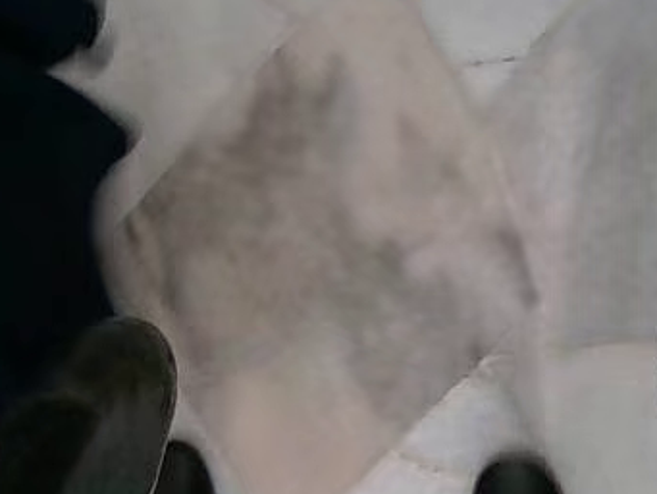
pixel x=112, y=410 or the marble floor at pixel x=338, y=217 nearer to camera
Pixel x=112, y=410.
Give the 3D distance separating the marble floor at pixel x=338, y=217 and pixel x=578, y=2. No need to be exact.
0.25 metres.
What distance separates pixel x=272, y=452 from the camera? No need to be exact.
0.64 metres.
